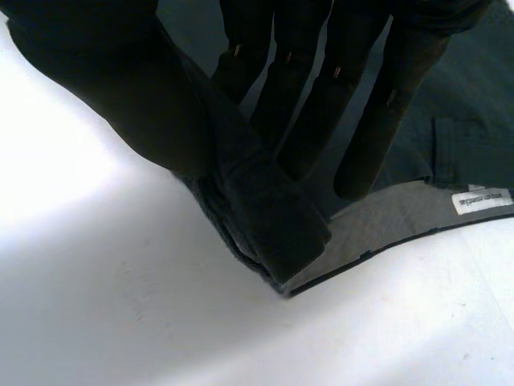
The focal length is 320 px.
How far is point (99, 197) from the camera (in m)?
0.17
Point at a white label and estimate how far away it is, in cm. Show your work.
Position in the image: (480, 200)
Edges: (480, 190), (484, 209)
Apparent span = sqrt((484 - 480)**2 + (209 - 190)**2) = 19 px
True span ~ 1.7 cm
Depth = focal length * true span / apparent span = 320 * 1.7 / 19 = 28.6 cm
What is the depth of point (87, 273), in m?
0.16
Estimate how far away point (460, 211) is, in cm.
25.4
